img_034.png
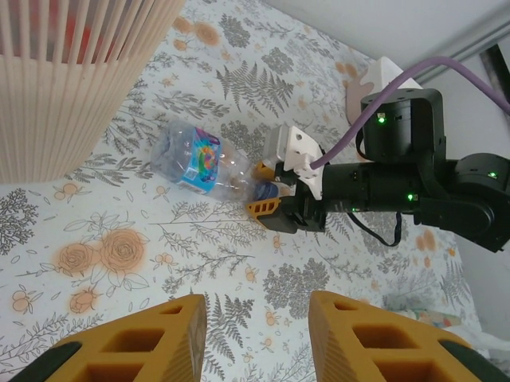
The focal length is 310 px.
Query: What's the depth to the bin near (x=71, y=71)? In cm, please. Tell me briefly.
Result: The camera is 16.8 centimeters from the bin near (x=71, y=71).
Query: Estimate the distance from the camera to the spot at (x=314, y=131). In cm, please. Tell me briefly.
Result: Approximately 54.6 centimeters.
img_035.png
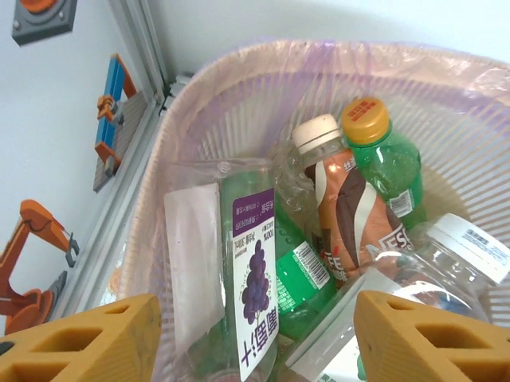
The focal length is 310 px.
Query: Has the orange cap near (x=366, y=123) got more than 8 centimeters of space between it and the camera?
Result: yes
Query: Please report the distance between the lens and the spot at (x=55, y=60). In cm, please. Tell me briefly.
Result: 32.9 centimeters.
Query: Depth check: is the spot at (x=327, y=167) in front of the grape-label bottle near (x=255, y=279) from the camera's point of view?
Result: no
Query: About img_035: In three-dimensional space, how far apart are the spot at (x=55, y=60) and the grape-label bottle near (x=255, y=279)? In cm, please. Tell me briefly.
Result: ~32.2 centimeters
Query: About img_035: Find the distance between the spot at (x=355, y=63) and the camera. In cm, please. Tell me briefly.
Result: That's 20.8 centimeters.
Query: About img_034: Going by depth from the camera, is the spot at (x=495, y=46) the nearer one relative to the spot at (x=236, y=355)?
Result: no
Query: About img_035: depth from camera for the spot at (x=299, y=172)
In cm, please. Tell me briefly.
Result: Maybe 23.1 centimeters.
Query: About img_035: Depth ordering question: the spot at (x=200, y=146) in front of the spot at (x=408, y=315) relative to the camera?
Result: no
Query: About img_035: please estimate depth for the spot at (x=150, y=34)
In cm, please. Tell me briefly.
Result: Roughly 47.6 centimeters from the viewpoint.
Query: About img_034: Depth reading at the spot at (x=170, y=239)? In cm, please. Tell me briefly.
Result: It's roughly 34.4 centimeters from the lens.
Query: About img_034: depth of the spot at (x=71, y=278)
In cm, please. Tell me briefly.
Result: Estimated at 28.1 centimeters.
